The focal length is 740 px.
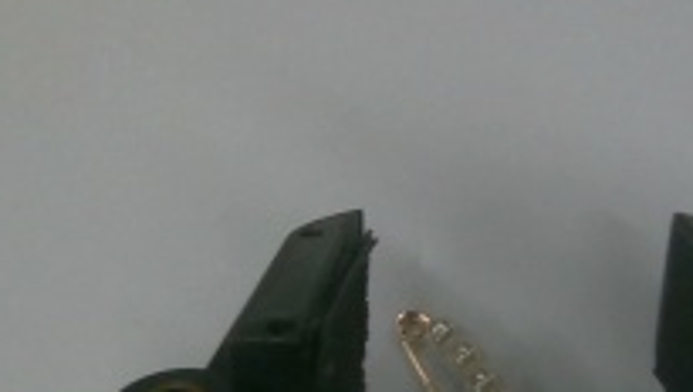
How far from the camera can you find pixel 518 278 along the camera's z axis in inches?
5.12

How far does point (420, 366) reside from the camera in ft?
0.408

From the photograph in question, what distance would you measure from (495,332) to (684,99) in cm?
6.5

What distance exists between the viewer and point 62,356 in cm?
13.5

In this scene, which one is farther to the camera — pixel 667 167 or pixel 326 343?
pixel 667 167

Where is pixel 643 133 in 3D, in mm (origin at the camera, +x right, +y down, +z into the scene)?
(60, -13, 142)

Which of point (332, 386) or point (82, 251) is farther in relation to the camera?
point (82, 251)

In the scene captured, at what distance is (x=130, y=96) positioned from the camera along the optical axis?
0.165 m

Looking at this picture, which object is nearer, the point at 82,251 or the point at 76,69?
the point at 82,251

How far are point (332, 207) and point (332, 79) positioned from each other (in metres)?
0.032

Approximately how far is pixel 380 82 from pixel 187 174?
4.4 cm

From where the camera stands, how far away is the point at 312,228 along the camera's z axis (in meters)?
0.098

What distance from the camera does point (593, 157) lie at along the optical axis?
14.1 cm

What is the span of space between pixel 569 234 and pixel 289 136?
60 millimetres

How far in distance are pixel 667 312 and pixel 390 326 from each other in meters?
0.050

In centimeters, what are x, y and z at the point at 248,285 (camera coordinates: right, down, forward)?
(-1.7, 1.7, 13.7)

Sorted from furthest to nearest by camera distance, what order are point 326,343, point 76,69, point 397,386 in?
point 76,69
point 397,386
point 326,343

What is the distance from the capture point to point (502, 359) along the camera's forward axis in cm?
12.3

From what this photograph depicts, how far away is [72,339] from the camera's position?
13.7 cm

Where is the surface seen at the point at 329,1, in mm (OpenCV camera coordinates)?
(-3, -44, 171)

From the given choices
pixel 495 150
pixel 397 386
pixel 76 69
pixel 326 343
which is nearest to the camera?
pixel 326 343

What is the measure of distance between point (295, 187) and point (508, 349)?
2.06 inches

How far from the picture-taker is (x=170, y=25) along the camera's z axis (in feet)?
0.570
